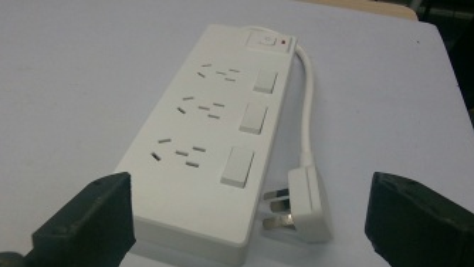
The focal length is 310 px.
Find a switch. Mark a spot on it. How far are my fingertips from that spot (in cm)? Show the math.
Where the fingertips would meet: at (245, 188), depth ≈ 11.2 cm
Switch: at (234, 175), depth ≈ 17.7 cm
Forward = object depth - fingertip depth = 17.7 - 11.2 = 6.5 cm
Right of the fingertips ≈ -0.1 cm
Down from the fingertips ≈ -0.3 cm
Total distance = √(forward² + right² + down²) = √(6.5² + (-0.1)² + (-0.3)²) = 6.5 cm
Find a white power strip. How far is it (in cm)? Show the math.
Pixel: (197, 156)
Edges: (145, 122), (268, 152)
Apparent size = √((268 - 145)² + (152 - 122)²) = 127 px
True size ≈ 8.4 cm
Distance = focal length × true size / apparent size = 310 × 8.4 / 127 = 20.5 cm
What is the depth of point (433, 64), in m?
0.303
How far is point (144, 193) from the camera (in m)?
0.172
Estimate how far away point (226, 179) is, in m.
0.176
